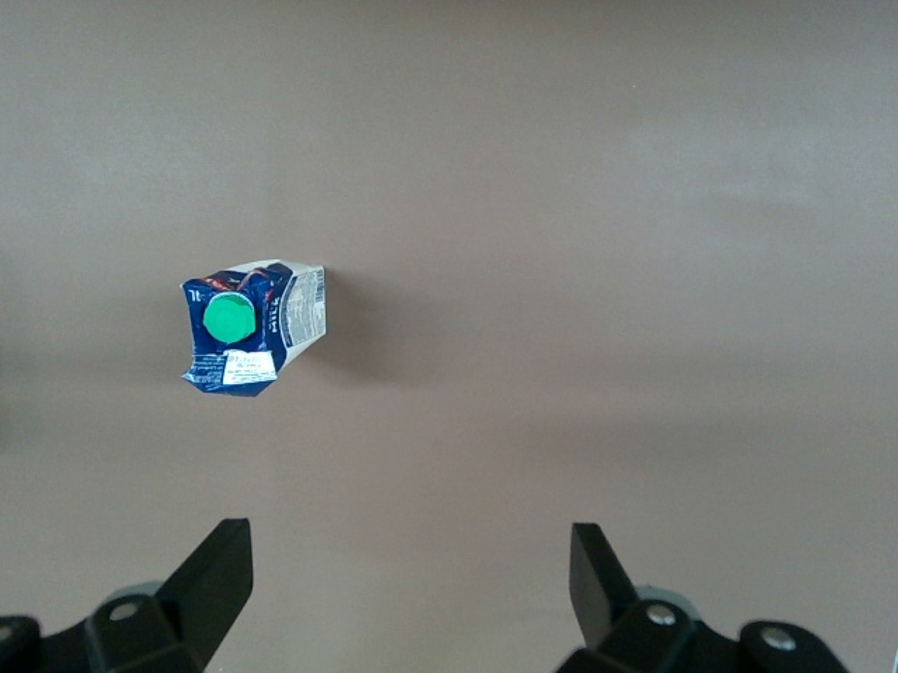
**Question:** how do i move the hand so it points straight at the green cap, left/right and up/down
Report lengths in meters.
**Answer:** 0.132 m to the left, then 0.050 m up

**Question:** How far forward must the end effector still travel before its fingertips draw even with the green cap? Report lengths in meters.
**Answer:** 0.196 m

